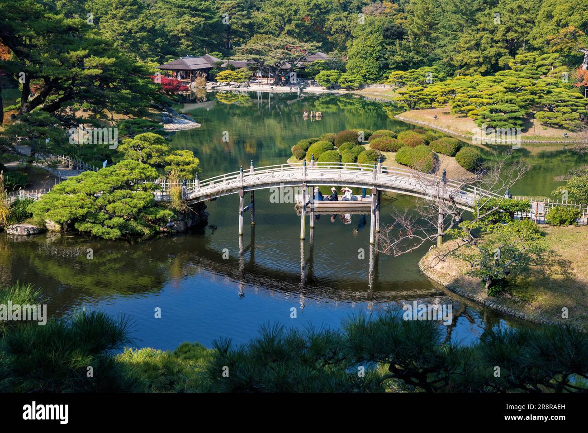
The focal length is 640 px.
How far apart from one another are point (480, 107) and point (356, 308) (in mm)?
42714

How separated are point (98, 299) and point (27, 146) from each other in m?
21.0

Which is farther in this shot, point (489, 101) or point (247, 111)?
point (247, 111)

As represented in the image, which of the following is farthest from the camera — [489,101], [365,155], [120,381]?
[489,101]

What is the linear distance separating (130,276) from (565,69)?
179 feet

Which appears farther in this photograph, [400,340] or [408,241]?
[408,241]

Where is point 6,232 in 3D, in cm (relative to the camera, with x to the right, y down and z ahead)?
(-1462, 80, 3259)

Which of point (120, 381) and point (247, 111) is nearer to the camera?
point (120, 381)

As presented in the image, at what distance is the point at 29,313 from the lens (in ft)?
46.3

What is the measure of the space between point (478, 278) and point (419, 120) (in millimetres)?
44544

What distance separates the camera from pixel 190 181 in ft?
122

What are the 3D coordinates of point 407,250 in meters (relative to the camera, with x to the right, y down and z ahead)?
(5.40, 1.62, 30.56)

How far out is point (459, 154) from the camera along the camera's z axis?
4528 cm

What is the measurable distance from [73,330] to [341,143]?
130 feet

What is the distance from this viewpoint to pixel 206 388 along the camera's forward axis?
11406mm

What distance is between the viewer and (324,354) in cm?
1227

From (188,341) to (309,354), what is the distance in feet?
35.1

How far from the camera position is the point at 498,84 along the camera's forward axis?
66062mm

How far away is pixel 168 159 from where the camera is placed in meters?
36.4

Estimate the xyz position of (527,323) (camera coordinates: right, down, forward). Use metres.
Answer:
(8.71, 3.98, 23.94)

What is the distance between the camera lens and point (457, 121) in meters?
64.6

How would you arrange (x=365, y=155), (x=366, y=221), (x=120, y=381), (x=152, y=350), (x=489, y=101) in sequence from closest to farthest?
(x=120, y=381) → (x=152, y=350) → (x=366, y=221) → (x=365, y=155) → (x=489, y=101)

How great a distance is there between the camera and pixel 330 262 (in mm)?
30047
